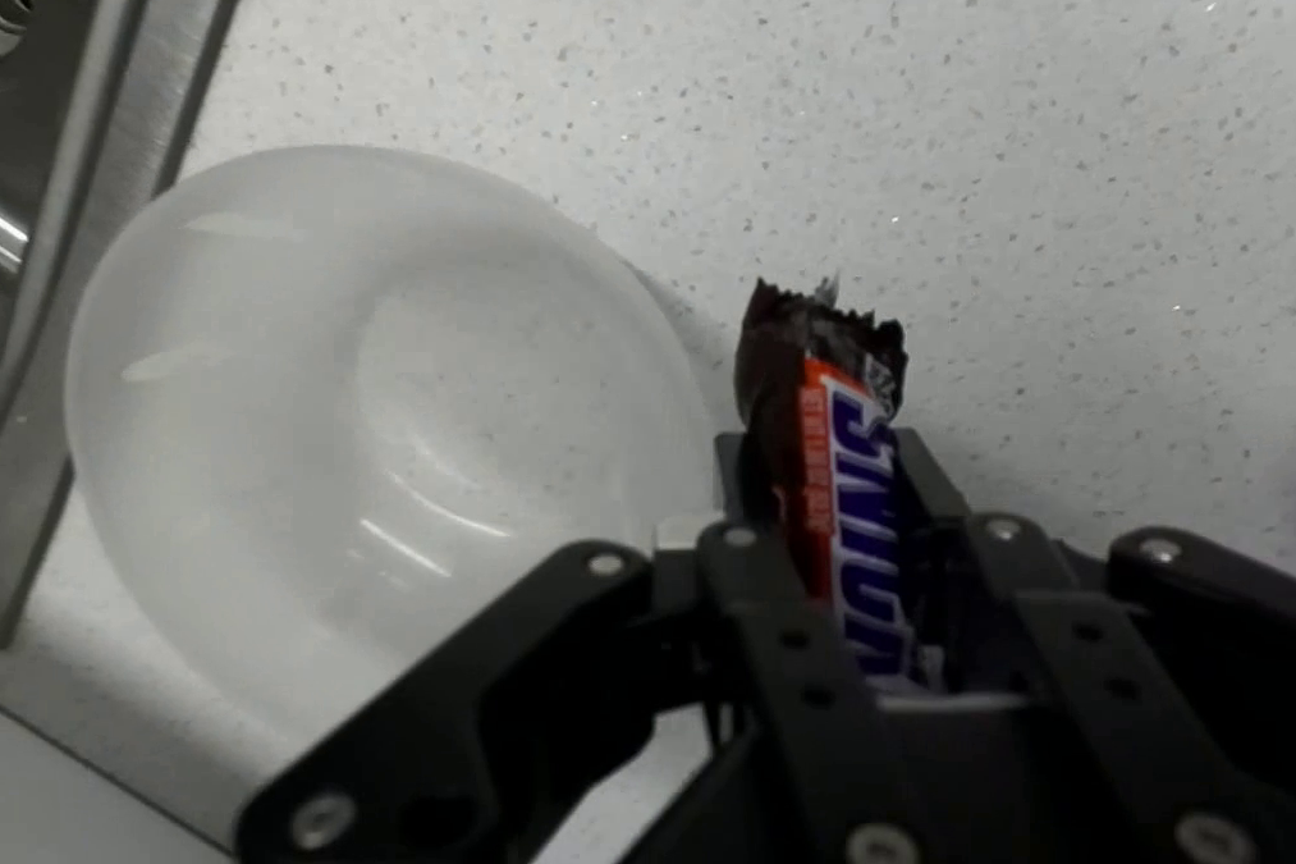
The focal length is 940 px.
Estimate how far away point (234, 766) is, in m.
0.441
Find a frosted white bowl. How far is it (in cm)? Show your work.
Position in the image: (206, 456)
Edge pixels: (101, 551), (607, 248)
Span in the image = sqrt((607 - 101)^2 + (551 - 248)^2) = 590 px
Actual span: about 19.8 cm
Depth = focal length * actual span / span in the image = 940 * 19.8 / 590 = 31.5 cm
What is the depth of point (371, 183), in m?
0.299
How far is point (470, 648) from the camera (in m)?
0.105
